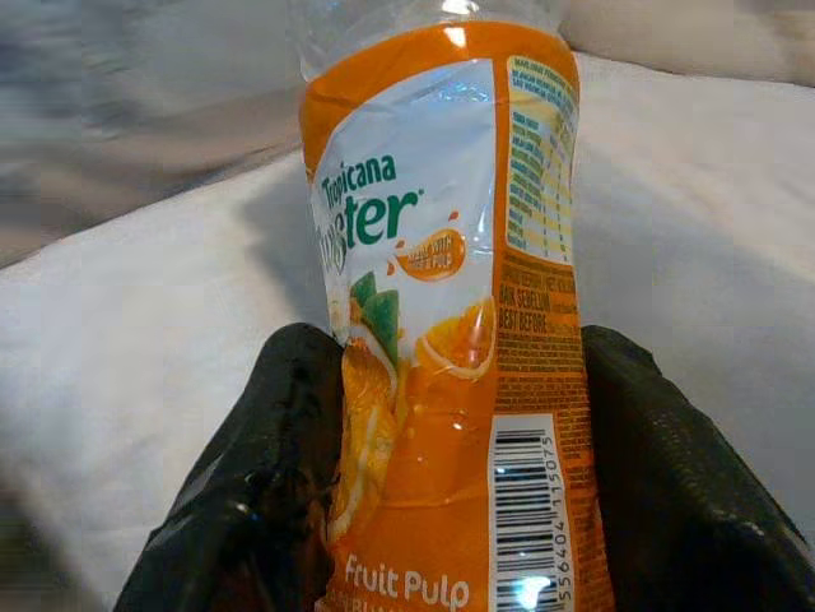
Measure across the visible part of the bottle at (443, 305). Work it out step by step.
Physical span ~ 4.1 cm
Endpoints: (327, 310), (576, 301)
Span in pixels = sqrt((576 - 327)**2 + (310 - 301)**2) = 249 px
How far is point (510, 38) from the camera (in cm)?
8.0
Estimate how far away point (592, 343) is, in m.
0.089
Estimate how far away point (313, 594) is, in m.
0.069
